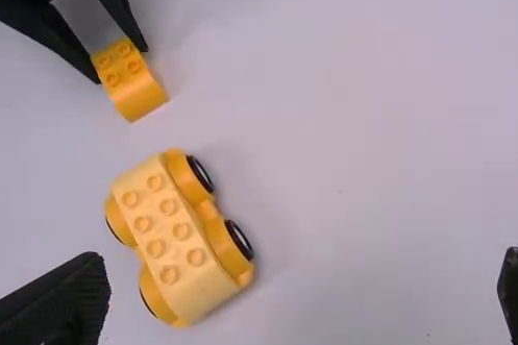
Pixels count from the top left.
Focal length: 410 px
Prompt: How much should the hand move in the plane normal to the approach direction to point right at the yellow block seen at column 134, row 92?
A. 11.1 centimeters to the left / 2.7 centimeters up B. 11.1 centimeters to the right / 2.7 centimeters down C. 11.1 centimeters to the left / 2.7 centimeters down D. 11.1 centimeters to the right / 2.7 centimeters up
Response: C.

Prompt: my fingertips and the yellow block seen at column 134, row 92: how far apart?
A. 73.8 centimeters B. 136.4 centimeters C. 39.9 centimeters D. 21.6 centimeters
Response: D.

